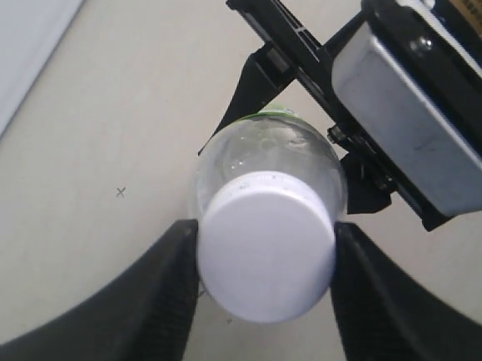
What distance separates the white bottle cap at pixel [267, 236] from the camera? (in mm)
That's 103mm.

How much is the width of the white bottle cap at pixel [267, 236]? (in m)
0.034m or so.

